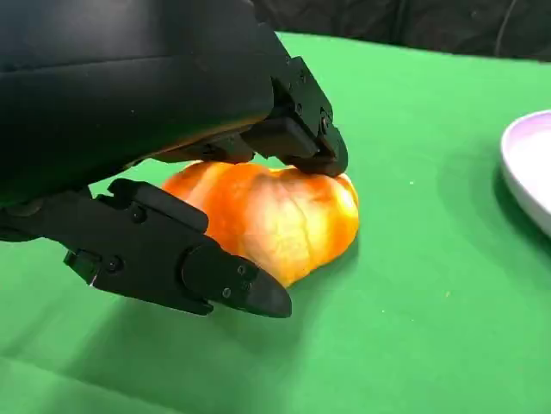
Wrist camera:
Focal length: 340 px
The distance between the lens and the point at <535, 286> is 166mm.
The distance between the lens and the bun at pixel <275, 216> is 143mm.
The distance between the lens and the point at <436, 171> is 246mm.
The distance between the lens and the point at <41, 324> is 152mm.
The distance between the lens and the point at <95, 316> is 155mm.
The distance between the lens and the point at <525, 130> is 247mm.
